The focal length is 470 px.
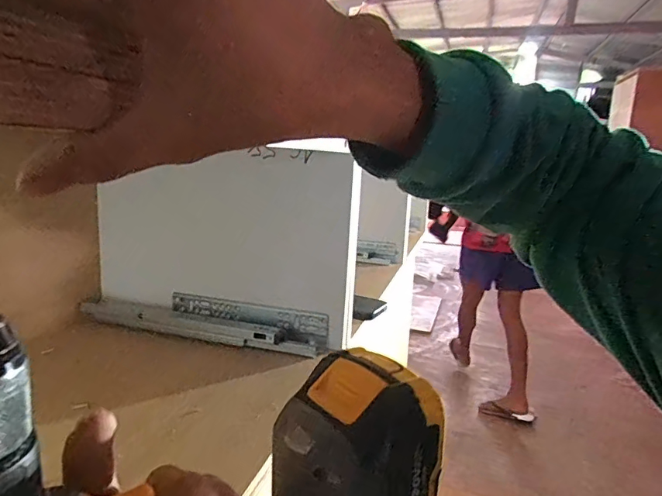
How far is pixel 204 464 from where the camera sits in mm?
405

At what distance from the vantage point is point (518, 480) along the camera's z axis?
6.692 feet

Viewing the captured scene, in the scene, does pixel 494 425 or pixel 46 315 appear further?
pixel 494 425

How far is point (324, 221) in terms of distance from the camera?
1.951 ft

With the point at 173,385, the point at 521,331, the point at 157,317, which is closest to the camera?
the point at 173,385

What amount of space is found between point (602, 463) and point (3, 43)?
256.1 cm

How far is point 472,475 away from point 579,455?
530mm

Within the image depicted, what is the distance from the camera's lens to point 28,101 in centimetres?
15.1

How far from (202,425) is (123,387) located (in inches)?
7.12

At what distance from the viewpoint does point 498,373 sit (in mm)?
2739

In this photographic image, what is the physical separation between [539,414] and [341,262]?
2.100 m

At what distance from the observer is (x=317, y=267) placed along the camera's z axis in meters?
0.619

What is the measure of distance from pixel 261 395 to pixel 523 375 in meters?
2.053

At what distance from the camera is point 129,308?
660 mm

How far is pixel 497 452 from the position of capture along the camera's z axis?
85.12 inches

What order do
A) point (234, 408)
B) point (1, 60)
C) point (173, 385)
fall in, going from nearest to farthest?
point (1, 60) < point (234, 408) < point (173, 385)

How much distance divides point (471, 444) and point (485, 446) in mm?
73

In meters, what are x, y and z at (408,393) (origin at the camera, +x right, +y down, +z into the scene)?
(0.038, 0.070, 0.230)

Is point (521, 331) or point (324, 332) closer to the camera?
point (324, 332)

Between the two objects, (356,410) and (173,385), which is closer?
(356,410)

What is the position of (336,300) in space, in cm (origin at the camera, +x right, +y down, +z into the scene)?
(0.8, 6.8, 61.2)

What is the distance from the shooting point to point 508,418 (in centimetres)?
230.8

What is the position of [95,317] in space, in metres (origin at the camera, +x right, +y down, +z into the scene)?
(-0.331, 0.098, 0.668)
